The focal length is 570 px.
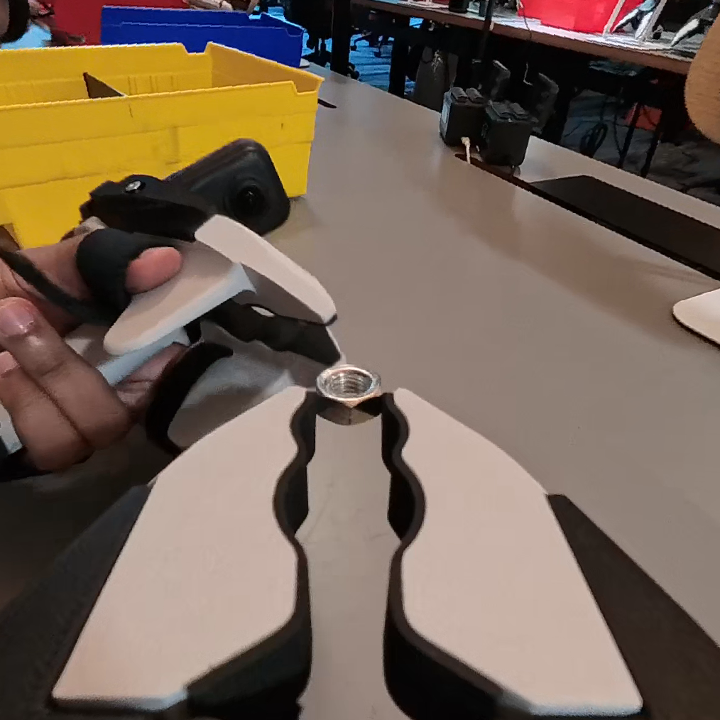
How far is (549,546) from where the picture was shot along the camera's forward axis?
83 mm

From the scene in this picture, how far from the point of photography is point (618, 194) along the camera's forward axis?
68.3 centimetres

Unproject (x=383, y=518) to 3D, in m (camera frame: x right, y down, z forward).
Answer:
(0.011, 0.075, 0.258)

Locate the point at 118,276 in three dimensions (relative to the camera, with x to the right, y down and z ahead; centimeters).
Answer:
(-8.3, -2.7, 20.2)

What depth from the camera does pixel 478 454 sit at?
10.5cm

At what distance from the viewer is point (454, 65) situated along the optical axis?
11.556 ft

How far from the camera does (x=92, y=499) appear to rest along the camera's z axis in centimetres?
25.5

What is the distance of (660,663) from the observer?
0.215 feet

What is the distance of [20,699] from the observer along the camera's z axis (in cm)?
5.9

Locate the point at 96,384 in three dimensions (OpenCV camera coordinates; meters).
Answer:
(-0.097, 0.011, 0.210)

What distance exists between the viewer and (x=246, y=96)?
1.628 ft

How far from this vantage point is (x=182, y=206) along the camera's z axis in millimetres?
204
